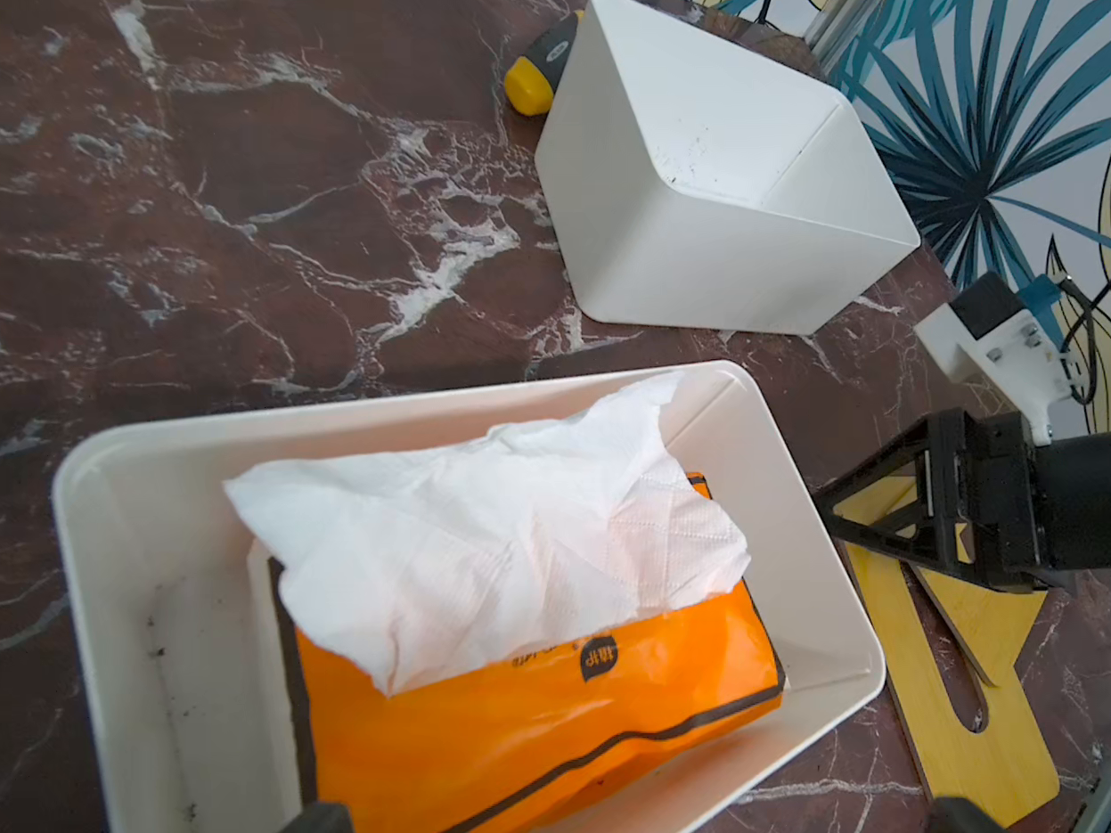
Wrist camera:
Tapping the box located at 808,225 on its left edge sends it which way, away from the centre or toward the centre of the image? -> away from the centre
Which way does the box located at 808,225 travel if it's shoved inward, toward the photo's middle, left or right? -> left
